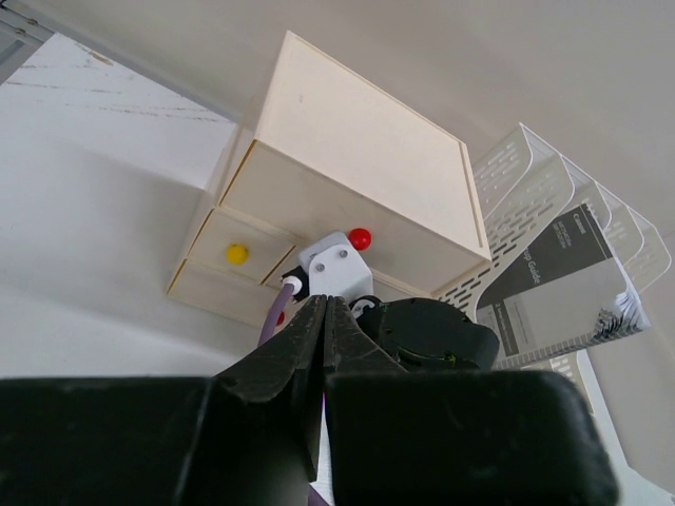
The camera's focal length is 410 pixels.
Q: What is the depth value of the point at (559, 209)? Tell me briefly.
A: Close to 52.0 cm.
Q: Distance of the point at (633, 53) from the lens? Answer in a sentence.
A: It's roughly 56.3 cm from the lens.
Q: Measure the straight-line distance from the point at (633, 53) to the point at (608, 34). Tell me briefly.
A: Straight line: 5.2 cm.
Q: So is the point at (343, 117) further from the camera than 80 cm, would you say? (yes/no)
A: no
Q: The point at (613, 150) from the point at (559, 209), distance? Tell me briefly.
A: Close to 27.2 cm.
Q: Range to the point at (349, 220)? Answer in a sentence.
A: It's roughly 33.3 cm from the lens.
